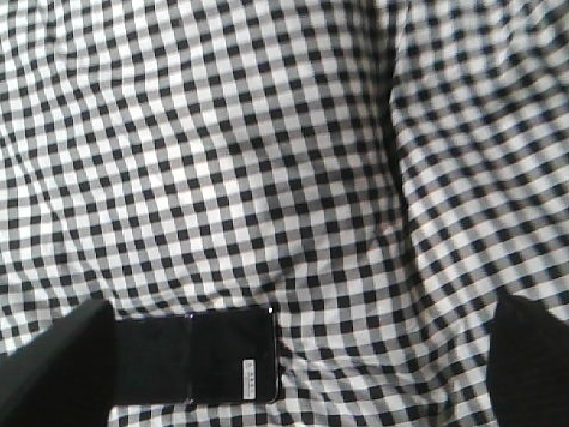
Tell me if the point at (x=287, y=120) is nearer to the camera than 0.6 meters. Return a boolean.
=> True
At what distance from the camera does the point at (x=304, y=47) appear?
=> 0.475 meters
Range to the point at (x=141, y=125)?
=> 0.508 meters
